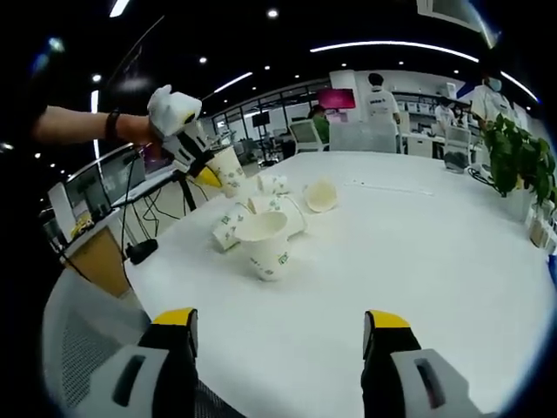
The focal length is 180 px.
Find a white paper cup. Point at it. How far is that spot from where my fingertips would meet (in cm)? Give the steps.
Where the fingertips would meet: pixel (294, 298), depth ≈ 12.8 cm
White paper cup: pixel (319, 195), depth ≈ 40.8 cm
Ahead = object depth - fingertip depth = 40.8 - 12.8 = 28.0 cm
Right of the fingertips ≈ 8.2 cm
Down from the fingertips ≈ -12.0 cm
Straight-line distance = √(ahead² + right² + down²) = √(28.0² + 8.2² + (-12.0)²) = 31.5 cm
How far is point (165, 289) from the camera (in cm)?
27.9
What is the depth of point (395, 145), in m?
0.858
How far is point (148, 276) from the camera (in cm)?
32.0
